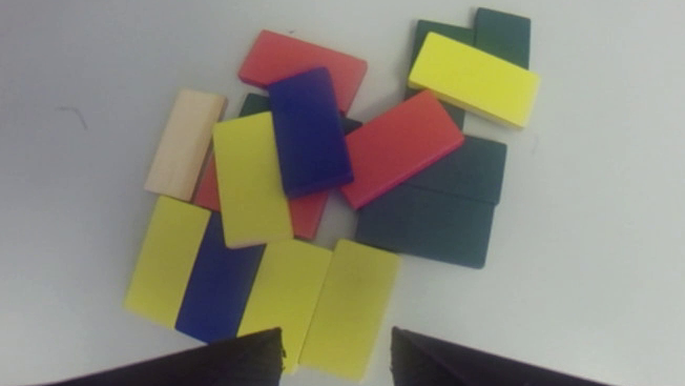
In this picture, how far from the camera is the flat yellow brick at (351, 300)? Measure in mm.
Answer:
146 millimetres
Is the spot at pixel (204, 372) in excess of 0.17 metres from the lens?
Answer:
No
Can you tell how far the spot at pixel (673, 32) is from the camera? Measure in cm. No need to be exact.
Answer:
17 centimetres
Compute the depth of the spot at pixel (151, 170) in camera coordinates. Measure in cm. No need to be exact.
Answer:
16 centimetres
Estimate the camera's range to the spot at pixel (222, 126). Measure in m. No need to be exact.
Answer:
0.16 metres
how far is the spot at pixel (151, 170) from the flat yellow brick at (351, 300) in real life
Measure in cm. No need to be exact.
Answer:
8 centimetres
